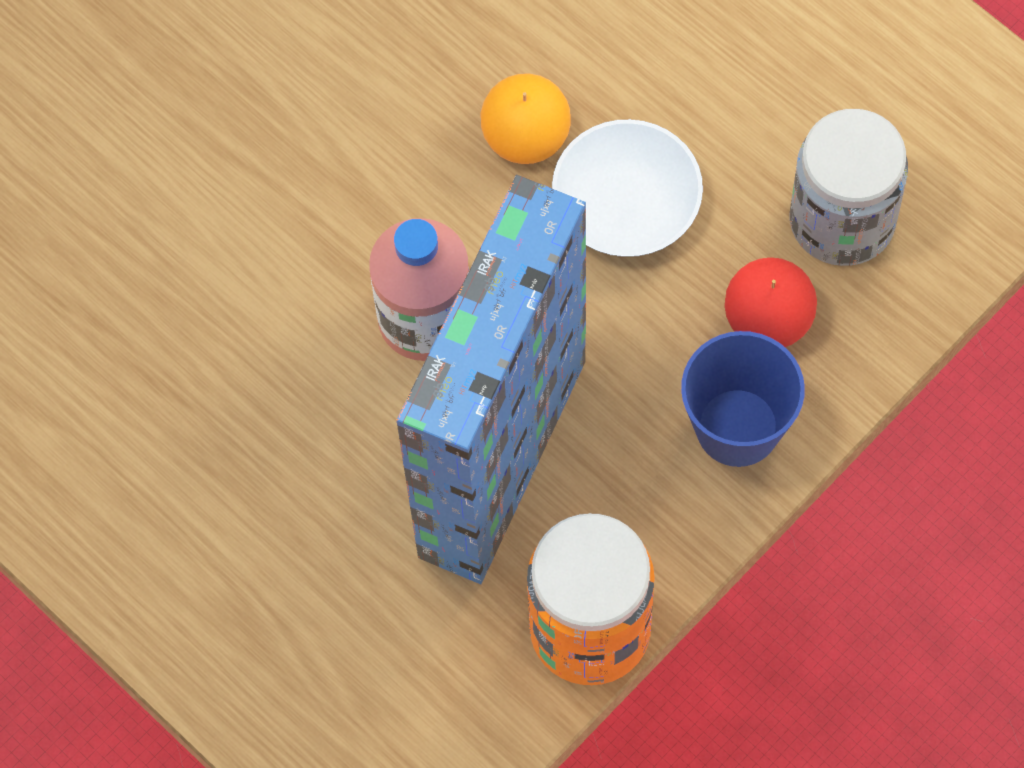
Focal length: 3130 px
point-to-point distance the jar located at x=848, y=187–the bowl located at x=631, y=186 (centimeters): 19
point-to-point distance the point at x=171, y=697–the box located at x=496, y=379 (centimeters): 39
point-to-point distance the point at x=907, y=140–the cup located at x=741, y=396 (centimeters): 24
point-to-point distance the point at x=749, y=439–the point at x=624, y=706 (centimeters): 88
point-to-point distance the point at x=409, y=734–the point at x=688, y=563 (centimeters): 23
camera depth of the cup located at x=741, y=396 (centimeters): 226
